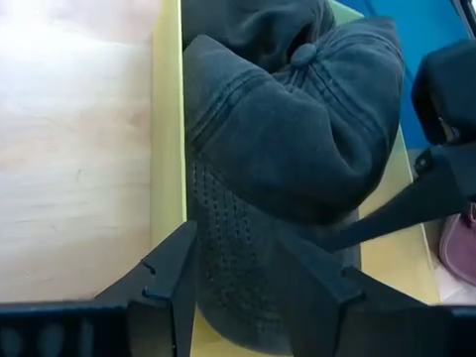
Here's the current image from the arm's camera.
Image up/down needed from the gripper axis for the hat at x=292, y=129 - Up.
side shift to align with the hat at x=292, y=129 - Right: 3 centimeters.
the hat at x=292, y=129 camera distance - 16 centimeters.
